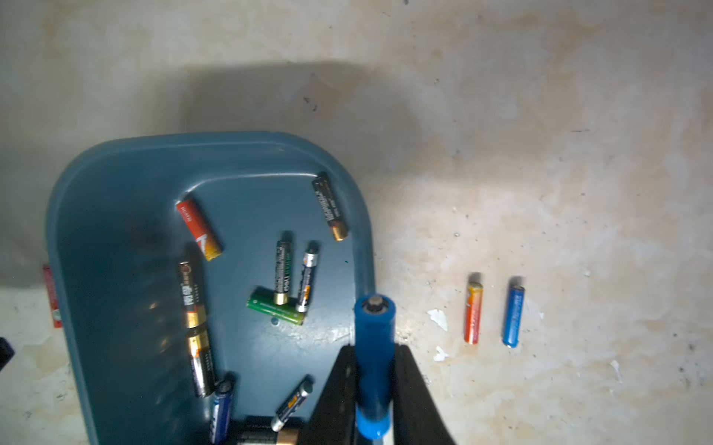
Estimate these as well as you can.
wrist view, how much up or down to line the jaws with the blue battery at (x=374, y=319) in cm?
Up 2.7 centimeters.
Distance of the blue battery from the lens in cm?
7.8 centimeters.
